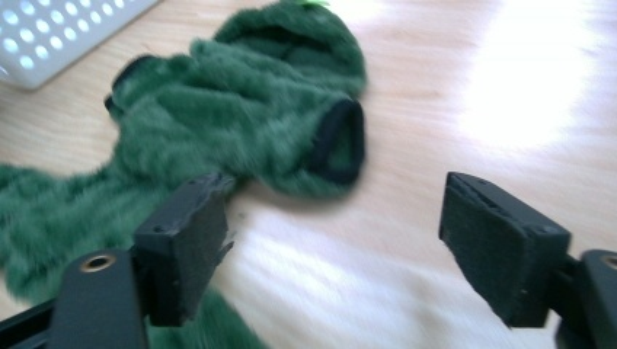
Q: Please report the distance between the lens and the spot at pixel 419,306. (Unit: cm) Round it.
A: 13 centimetres, roughly.
Q: Distance from the spot at pixel 419,306 to the black sleeve cuff at 342,143? (Unit: cm) Round it.
A: Somewhere around 9 centimetres.
Q: The spot at pixel 197,125 and the spot at pixel 296,80: distance? (Unit: cm) Round it.
A: Roughly 6 centimetres in a straight line.
Q: Report the depth value at the black sleeve cuff at 342,143. (Unit: cm) Round it.
A: Roughly 17 centimetres.
